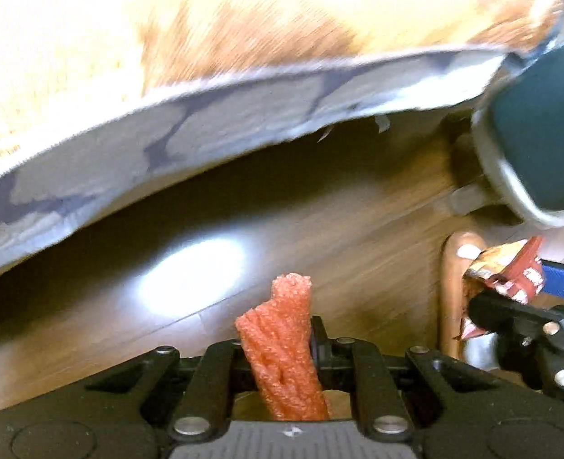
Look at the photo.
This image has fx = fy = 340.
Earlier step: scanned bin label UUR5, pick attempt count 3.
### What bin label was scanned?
The scanned bin label was UUR5.

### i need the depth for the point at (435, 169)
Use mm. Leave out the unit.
582

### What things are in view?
A black gripper holding a rough orange-red piece, a wooden floor, a patterned fabric edge, a crumpled wrapper and a dark green object with a pale rim.

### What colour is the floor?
The floor is brown.

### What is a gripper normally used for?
Grasping and holding objects

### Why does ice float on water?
Ice floats because it is less dense than liquid water.

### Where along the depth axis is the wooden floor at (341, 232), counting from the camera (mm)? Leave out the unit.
526

